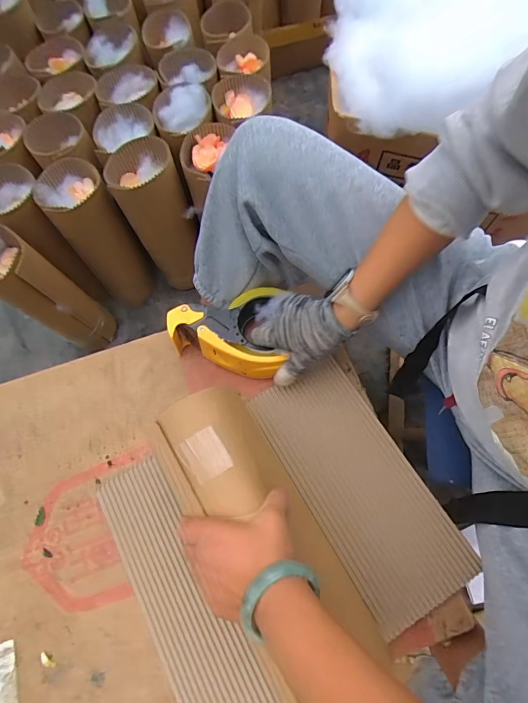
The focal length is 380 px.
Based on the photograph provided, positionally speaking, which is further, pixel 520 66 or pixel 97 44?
pixel 97 44

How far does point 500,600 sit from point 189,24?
85.5cm

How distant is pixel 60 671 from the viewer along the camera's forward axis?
38.6cm

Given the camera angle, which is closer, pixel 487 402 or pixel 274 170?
pixel 487 402

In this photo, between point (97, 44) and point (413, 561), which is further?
point (97, 44)

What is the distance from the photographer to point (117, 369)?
50.7 cm

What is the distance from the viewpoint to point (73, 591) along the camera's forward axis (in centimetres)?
41.4

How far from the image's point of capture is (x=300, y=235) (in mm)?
422

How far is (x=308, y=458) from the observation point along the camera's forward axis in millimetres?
468

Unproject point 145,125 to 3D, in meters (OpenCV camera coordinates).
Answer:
(-0.181, -0.346, 0.579)

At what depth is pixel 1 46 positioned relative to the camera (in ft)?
1.891

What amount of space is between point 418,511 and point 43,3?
94.6cm

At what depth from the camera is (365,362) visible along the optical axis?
726 millimetres

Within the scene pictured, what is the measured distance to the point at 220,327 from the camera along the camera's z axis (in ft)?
1.533

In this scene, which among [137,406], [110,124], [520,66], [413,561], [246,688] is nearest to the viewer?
[520,66]

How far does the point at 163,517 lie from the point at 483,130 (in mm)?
480

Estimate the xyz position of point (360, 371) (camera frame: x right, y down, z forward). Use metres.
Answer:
(0.186, 0.039, 0.729)

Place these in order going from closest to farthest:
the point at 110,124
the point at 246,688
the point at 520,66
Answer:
the point at 520,66, the point at 246,688, the point at 110,124

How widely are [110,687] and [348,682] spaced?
321 mm

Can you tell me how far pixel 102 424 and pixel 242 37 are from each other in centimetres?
65.3

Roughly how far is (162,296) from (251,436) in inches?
19.80

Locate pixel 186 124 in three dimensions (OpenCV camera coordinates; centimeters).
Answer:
(-12.2, -35.8, 59.6)

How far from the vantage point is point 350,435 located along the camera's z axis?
47.6cm
